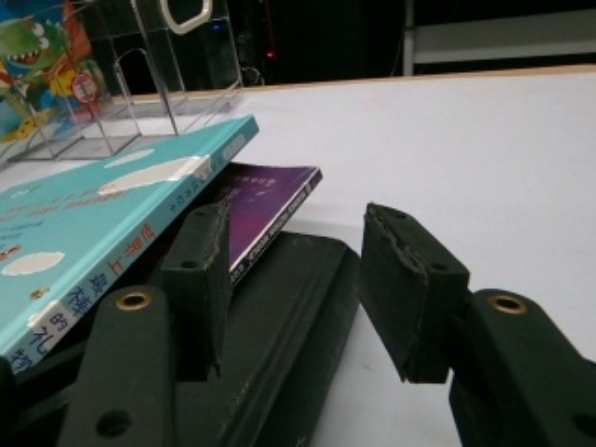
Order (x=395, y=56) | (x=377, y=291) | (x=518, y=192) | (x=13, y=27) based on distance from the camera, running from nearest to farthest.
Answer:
(x=377, y=291)
(x=518, y=192)
(x=13, y=27)
(x=395, y=56)

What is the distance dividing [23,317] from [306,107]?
1.114 feet

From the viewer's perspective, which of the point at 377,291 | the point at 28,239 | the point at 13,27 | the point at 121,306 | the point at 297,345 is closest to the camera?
the point at 121,306

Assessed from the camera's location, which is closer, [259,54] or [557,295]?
[557,295]

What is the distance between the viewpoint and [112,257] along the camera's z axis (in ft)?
0.404

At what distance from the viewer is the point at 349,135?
337 mm

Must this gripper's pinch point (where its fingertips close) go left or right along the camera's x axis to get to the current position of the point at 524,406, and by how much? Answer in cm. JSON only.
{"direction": "right", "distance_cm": 3.0}

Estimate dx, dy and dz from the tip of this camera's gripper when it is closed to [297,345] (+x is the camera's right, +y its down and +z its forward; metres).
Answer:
(0.000, 0.031, 0.020)

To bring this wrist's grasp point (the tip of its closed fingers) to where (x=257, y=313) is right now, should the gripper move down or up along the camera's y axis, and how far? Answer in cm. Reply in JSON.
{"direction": "down", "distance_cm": 2.4}

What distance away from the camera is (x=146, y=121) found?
1.435ft

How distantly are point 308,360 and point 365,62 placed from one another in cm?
168.2

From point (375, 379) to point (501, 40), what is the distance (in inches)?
70.85

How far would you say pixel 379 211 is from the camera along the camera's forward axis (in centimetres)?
10.2

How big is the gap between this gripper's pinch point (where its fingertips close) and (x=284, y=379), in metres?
0.040

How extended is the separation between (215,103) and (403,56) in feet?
5.045

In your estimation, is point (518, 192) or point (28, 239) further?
point (518, 192)

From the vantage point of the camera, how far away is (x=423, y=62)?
1.749 meters

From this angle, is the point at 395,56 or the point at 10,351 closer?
the point at 10,351

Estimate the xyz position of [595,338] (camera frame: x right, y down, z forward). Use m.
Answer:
(0.113, 0.044, 0.164)

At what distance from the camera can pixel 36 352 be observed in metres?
0.093

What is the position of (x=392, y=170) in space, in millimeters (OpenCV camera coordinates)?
(63, -36, 283)

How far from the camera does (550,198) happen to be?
0.236 m

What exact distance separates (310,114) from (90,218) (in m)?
0.263

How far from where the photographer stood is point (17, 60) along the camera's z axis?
397 millimetres

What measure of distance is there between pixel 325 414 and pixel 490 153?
214 mm

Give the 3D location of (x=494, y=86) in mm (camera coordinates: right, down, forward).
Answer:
(172, -121, 372)

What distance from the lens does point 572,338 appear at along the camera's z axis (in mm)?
165
